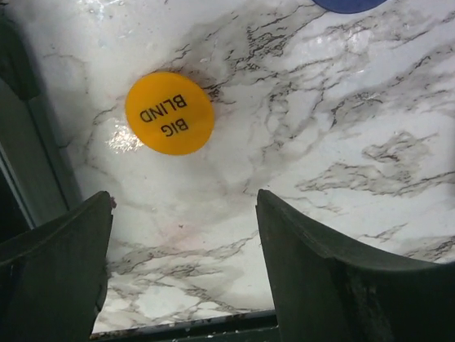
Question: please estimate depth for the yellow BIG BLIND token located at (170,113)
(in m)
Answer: Around 0.165 m.

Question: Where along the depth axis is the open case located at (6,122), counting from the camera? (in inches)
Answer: Approximately 5.6 in.

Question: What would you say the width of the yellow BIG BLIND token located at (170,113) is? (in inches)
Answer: I'd say 1.9 in.

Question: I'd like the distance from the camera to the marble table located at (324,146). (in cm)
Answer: I'd estimate 17.7 cm.

